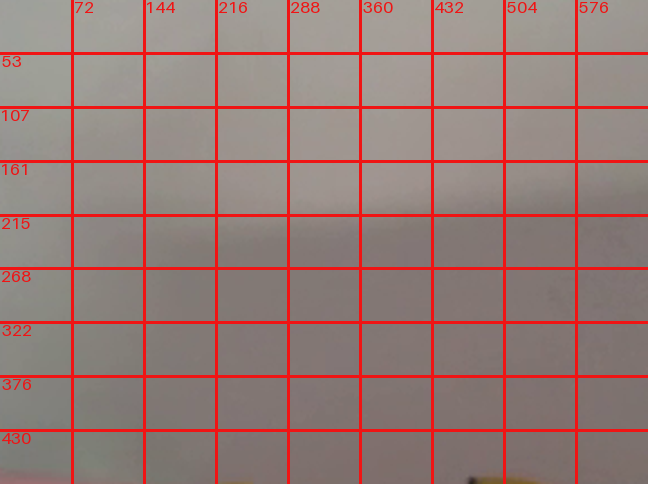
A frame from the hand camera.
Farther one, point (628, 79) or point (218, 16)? Point (218, 16)
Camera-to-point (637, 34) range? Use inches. 7.3 inches
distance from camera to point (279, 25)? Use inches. 10.4 inches
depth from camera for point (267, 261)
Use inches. 9.6 inches
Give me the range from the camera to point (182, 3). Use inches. 11.8 inches
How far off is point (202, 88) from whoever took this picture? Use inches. 11.1 inches
